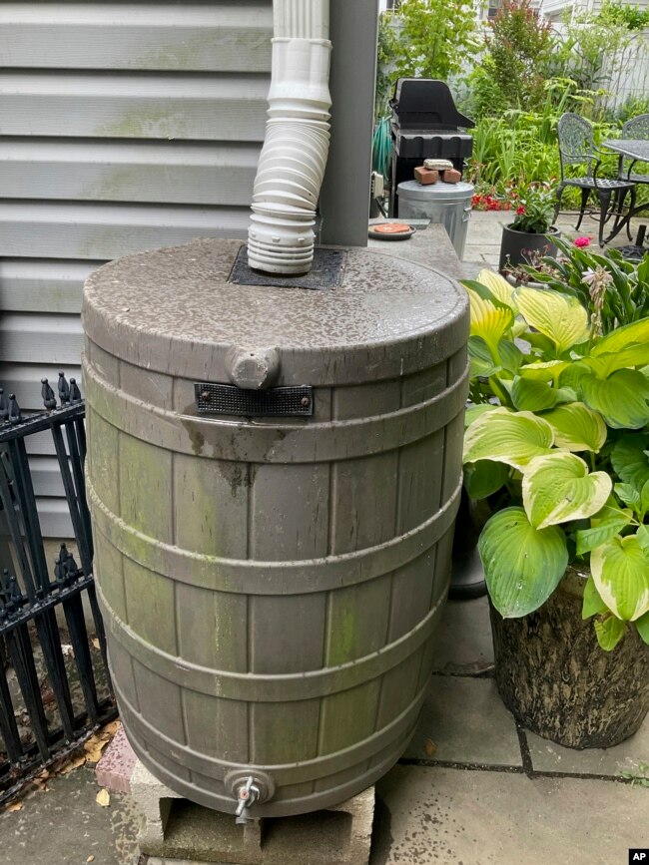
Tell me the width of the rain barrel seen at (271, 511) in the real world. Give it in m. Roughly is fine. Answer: 0.6 m
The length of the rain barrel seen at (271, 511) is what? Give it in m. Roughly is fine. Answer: 1.0 m
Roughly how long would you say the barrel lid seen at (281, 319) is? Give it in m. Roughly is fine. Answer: 0.7 m
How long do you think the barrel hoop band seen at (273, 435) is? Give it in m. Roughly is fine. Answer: 0.6 m
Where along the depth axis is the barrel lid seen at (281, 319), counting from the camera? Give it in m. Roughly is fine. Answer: 1.8 m
